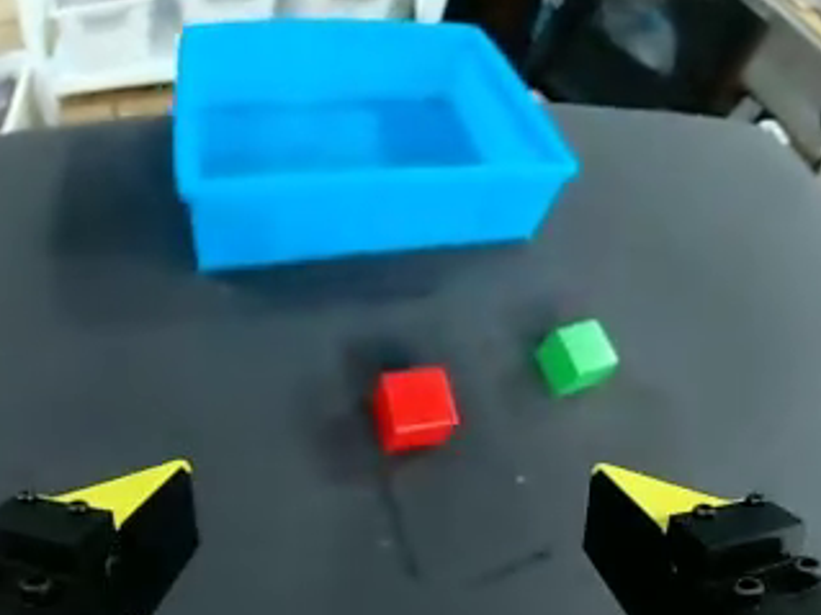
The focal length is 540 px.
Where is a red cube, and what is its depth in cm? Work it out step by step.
Location: (415, 413)
Opposite edges: (408, 372), (422, 445)
Size in pixels = √((422 − 408)² + (445 − 372)²) = 74 px
Real size ≈ 3.6 cm
Depth = focal length × real size / size in pixels = 540 × 3.6 / 74 = 26.3 cm
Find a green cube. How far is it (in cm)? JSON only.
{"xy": [577, 356], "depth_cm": 28.2}
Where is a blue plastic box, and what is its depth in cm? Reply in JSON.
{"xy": [330, 137], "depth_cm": 38.4}
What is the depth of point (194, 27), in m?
0.326
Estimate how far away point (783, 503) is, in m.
0.276
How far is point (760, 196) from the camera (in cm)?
49.5
